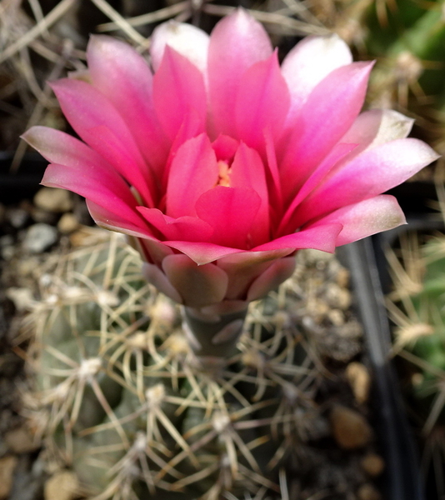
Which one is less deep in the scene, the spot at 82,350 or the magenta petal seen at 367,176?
magenta petal seen at 367,176

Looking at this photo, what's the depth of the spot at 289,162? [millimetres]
106

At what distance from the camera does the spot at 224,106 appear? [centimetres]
10.6

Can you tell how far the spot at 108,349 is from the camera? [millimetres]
141

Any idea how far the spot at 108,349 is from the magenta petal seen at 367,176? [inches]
2.5

